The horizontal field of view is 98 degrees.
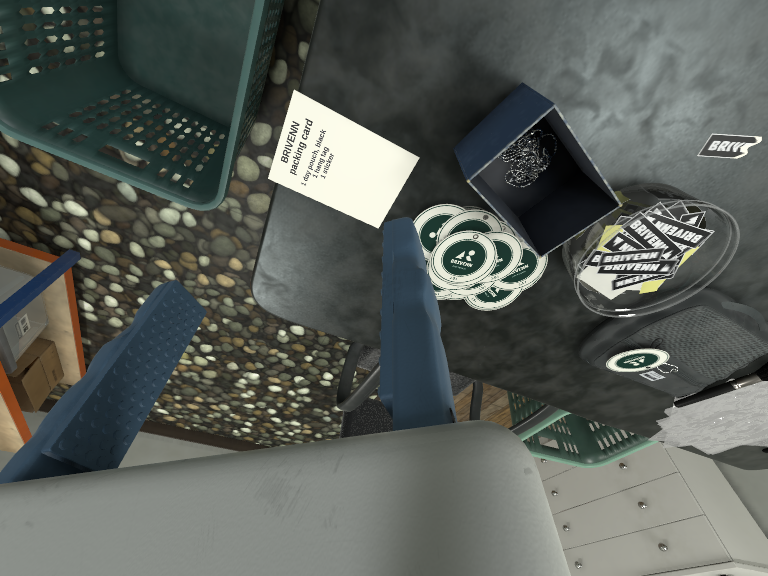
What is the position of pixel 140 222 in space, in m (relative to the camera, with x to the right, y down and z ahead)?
(-0.952, -0.256, 1.303)

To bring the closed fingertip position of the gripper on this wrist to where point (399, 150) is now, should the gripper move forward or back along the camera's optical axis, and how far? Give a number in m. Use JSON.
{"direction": "forward", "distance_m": 0.239}

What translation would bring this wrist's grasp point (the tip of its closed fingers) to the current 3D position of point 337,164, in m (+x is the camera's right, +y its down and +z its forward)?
(-0.056, -0.126, 0.251)

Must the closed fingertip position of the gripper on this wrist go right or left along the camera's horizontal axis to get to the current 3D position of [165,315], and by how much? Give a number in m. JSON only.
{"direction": "left", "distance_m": 0.093}

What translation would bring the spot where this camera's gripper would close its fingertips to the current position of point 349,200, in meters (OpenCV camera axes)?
(-0.046, -0.092, 0.280)

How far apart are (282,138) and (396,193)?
14.3 centimetres

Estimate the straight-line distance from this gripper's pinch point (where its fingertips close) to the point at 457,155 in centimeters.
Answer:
26.2

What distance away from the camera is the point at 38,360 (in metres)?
1.566

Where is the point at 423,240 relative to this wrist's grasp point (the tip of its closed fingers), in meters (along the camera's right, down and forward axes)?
(0.050, -0.046, 0.310)

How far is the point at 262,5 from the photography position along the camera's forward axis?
0.562 m

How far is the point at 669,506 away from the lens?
5.383 ft

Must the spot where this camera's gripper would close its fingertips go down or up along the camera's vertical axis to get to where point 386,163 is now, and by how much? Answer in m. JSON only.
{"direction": "up", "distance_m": 0.126}

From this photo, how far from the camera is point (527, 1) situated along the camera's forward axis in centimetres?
29.0

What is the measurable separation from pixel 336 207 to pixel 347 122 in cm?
10.2

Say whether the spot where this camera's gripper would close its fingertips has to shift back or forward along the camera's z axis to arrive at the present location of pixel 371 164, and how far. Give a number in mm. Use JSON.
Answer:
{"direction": "forward", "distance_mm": 250}

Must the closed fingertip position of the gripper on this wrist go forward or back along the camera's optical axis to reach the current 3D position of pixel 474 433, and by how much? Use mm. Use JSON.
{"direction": "back", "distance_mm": 85}

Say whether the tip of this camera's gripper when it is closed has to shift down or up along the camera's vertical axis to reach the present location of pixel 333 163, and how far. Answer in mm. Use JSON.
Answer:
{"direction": "up", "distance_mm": 127}

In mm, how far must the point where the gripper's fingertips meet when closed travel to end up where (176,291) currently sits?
96

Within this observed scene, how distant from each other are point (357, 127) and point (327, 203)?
9.9 centimetres

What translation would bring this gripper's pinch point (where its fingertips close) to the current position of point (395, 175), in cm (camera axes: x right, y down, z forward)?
(1.1, -11.5, 25.9)
